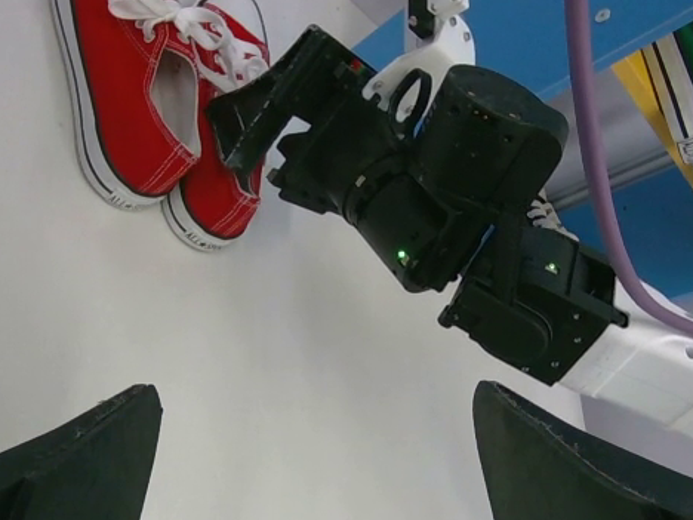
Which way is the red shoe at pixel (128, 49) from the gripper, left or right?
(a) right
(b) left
(b) left
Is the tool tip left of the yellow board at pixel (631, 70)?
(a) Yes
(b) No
(a) Yes
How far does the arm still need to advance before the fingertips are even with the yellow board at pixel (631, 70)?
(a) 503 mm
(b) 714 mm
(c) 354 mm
(c) 354 mm
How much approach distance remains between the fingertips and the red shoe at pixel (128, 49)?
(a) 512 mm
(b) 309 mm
(b) 309 mm
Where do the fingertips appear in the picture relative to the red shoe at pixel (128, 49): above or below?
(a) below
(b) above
(a) below
